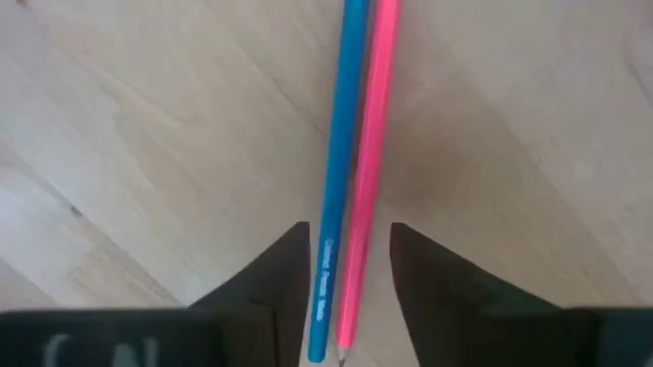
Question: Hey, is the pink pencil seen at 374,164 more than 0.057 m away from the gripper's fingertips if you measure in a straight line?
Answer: no

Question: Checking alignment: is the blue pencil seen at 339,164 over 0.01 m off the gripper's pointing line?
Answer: yes

